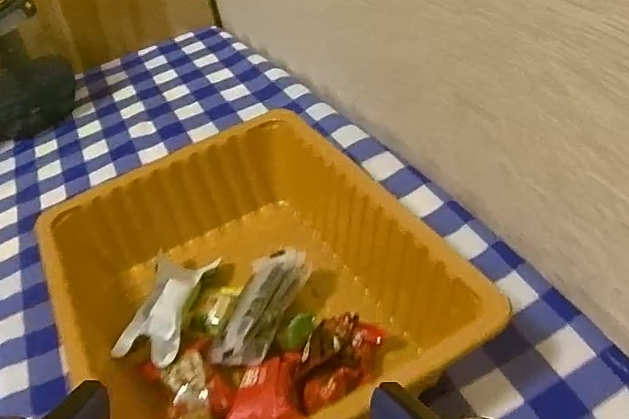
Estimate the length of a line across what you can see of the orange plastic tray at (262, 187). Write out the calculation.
Actual size ≈ 21.8 cm
Edge pixels: (70, 380), (426, 226)
Apparent size = √((426 - 70)² + (380 - 226)²) = 388 px
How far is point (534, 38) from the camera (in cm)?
28.6
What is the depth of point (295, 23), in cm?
59.8
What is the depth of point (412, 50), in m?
0.41
